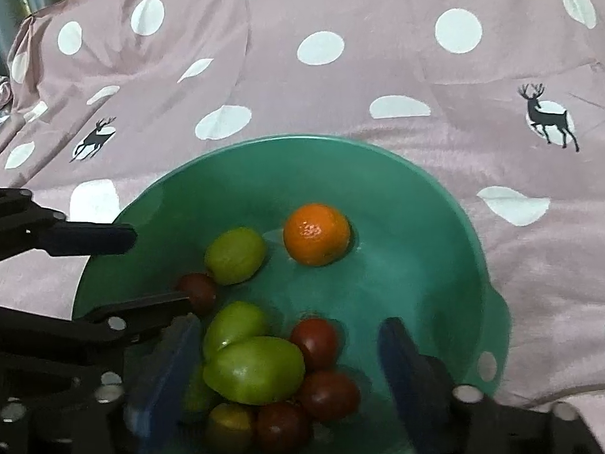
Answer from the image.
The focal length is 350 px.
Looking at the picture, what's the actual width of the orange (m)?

Close to 0.044 m.

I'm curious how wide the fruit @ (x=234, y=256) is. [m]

It measures about 0.042 m.

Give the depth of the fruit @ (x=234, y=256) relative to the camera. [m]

Somewhere near 0.229 m.

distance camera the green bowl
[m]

About 0.208 m.

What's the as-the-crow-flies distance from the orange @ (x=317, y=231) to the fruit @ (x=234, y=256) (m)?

About 0.057 m, straight-line.

